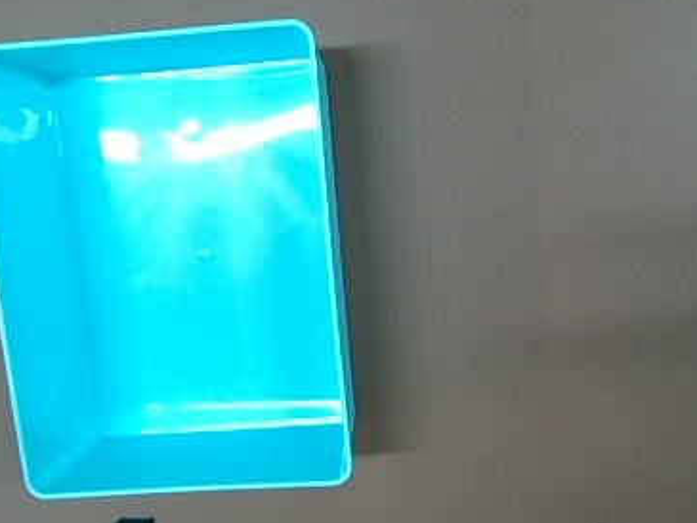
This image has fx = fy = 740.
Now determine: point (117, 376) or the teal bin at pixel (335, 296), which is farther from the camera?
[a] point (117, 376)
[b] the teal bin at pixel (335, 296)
a
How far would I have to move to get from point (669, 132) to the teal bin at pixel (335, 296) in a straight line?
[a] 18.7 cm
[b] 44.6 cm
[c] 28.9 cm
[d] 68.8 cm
c
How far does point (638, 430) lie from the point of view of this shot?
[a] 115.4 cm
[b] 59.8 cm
b
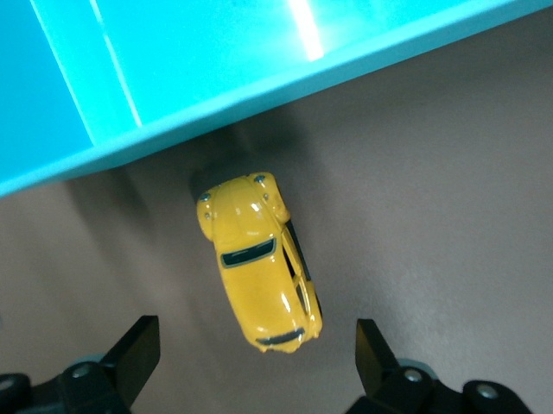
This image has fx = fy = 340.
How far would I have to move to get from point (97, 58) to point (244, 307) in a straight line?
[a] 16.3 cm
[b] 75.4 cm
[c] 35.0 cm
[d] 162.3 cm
a
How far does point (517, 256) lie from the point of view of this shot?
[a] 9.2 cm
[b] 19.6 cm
b
